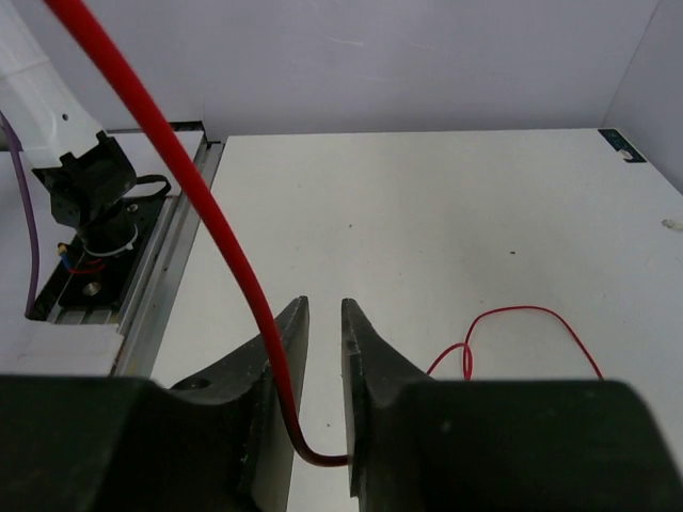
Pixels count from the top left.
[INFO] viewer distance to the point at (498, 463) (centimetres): 3.1
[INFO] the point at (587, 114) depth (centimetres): 76.7
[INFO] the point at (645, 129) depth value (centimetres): 68.4
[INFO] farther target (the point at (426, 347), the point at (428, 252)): point at (428, 252)
